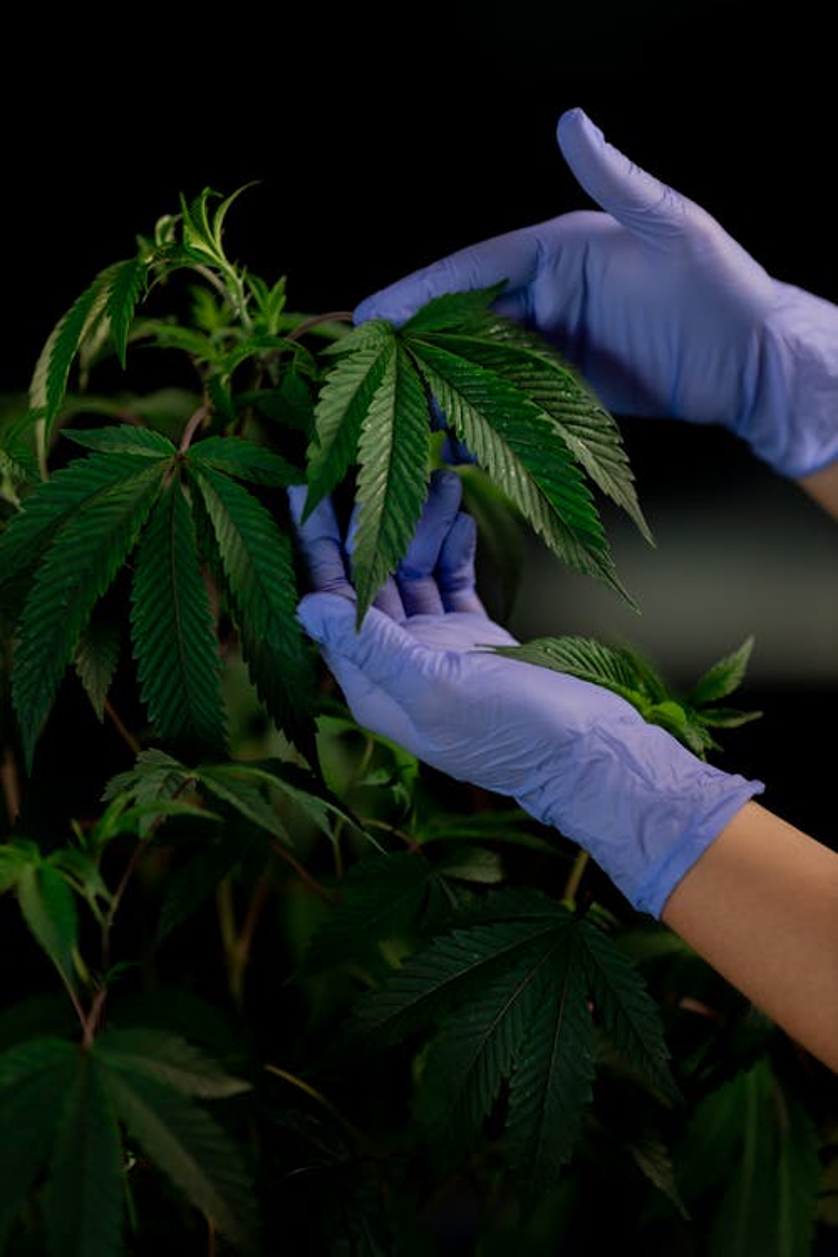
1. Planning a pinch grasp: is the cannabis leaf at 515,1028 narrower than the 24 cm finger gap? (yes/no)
yes
